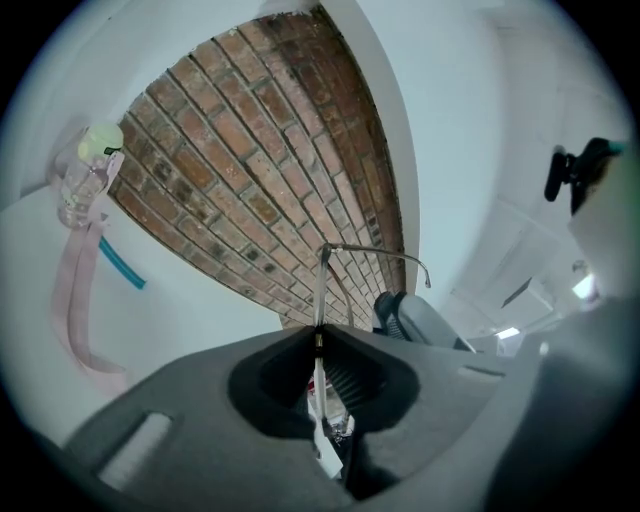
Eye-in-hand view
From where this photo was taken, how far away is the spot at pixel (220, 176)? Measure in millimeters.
288 mm

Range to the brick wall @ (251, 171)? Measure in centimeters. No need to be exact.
31 cm

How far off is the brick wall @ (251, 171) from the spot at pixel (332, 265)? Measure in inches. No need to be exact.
18 in

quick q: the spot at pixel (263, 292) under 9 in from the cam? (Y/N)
N

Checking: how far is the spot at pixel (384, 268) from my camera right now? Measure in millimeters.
884 mm

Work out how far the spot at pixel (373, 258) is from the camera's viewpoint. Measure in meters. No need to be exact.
0.76 m

